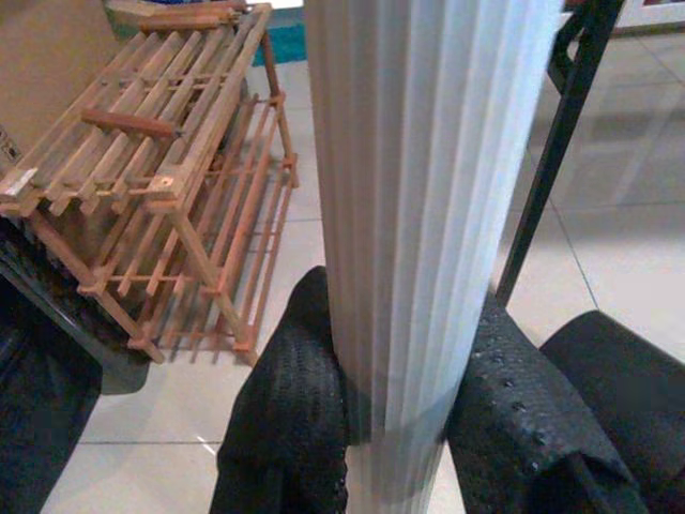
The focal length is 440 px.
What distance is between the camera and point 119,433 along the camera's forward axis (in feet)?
2.573

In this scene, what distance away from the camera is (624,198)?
1.053 meters

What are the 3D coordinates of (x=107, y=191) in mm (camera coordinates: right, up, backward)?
(-299, 80, -542)

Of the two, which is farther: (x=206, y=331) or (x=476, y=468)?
(x=206, y=331)

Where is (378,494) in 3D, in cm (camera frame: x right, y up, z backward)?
(0.7, -5.1, -9.2)

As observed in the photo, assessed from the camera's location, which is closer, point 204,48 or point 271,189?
point 204,48

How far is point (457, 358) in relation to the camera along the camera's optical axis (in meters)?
0.062

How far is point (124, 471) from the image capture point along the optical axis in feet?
2.441

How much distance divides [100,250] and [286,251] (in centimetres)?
40.6

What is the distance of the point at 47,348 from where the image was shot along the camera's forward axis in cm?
69.7

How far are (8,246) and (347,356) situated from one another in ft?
2.182

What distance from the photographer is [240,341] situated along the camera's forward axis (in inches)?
30.24

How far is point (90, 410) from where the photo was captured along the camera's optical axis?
0.807 meters

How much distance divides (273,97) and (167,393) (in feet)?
2.140

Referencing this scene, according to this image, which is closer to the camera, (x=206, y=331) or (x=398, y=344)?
(x=398, y=344)

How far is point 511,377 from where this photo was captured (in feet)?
0.198

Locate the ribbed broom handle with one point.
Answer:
[412,213]

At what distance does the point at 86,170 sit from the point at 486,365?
2.068 feet
